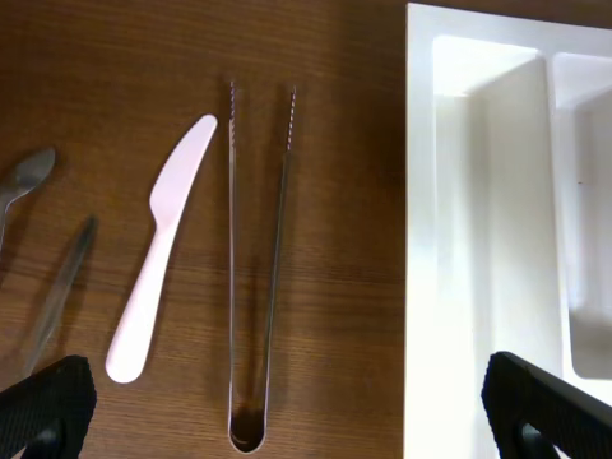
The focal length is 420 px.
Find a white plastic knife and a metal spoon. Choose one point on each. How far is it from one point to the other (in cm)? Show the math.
White plastic knife: pixel (172, 185), depth ≈ 26.2 cm
Metal spoon: pixel (33, 167), depth ≈ 25.6 cm
Gap across the image ≈ 8.6 cm
Depth gap = 26.2 − 25.6 = 0.6 cm
Total distance = √(gap across the image² + depth gap²) = √(8.6² + 0.6²) = 8.6 cm
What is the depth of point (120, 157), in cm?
26.4
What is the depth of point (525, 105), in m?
0.263
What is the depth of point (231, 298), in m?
0.256
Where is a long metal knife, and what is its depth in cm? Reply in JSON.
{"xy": [59, 291], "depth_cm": 24.6}
